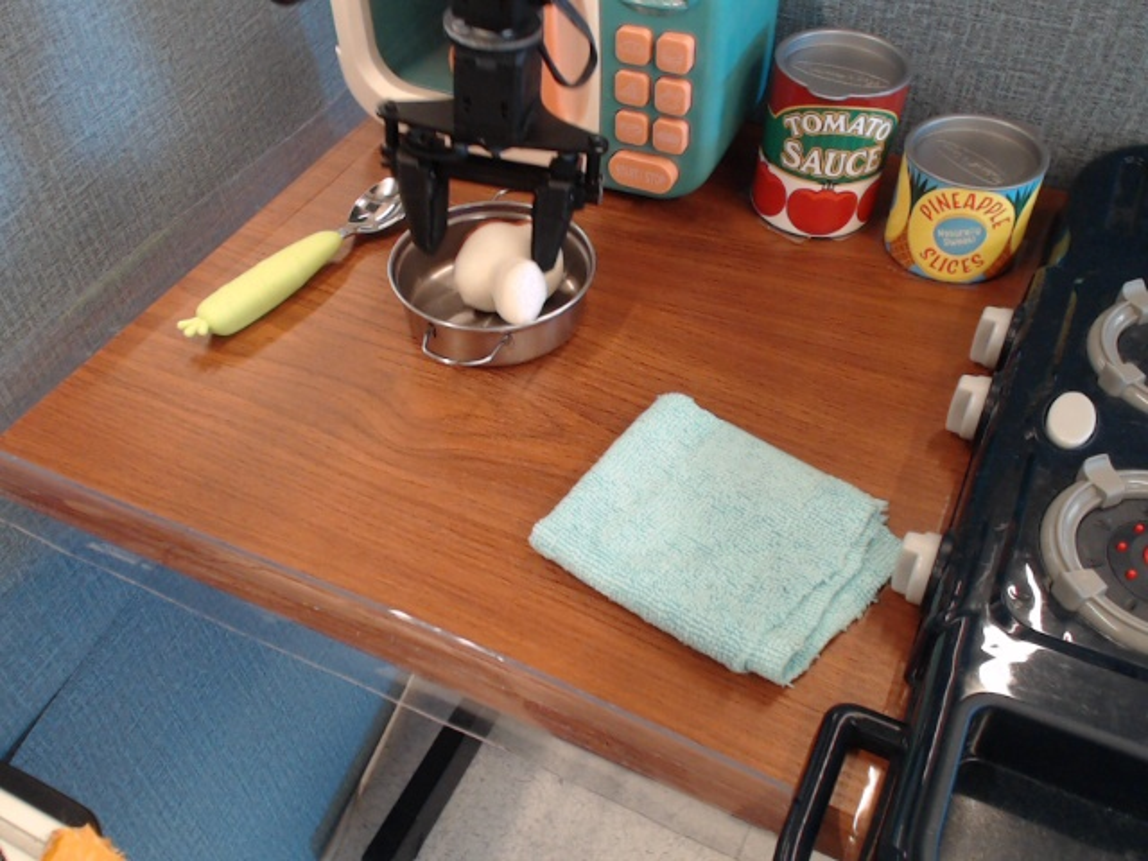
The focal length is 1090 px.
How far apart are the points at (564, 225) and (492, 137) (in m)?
0.050
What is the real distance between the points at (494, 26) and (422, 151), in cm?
7.2
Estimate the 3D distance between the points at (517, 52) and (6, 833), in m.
0.326
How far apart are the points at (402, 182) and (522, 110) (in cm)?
6.4
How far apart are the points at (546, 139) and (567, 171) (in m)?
0.017
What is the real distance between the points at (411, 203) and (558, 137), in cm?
7.5
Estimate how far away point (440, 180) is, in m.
0.509
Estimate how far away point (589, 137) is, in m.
0.475
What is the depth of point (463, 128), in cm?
46.9
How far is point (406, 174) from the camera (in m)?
0.486
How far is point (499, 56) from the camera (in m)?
0.436
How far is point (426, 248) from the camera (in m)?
0.513
